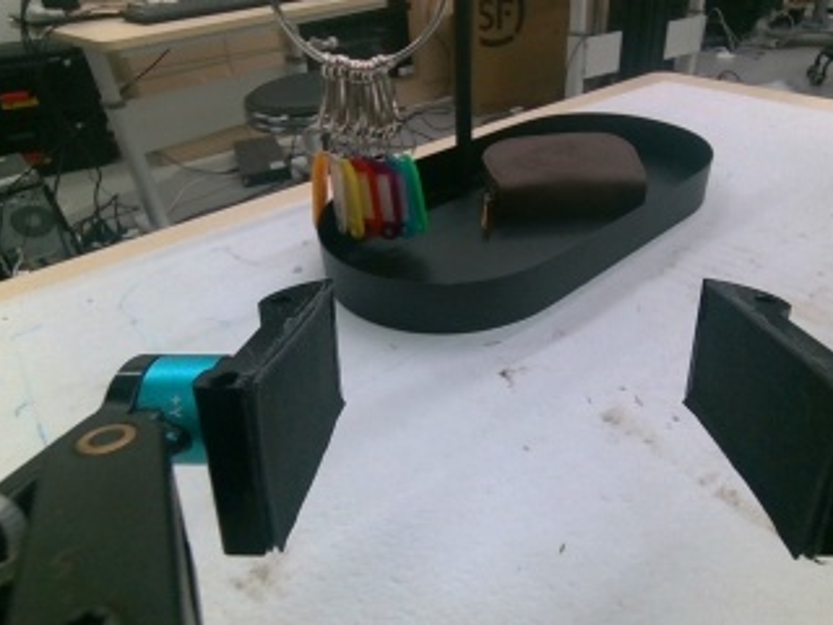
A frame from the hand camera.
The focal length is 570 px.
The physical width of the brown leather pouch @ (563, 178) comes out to 0.103 m.
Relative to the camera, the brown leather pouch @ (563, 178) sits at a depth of 0.365 m.
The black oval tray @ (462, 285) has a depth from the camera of 0.264 m.
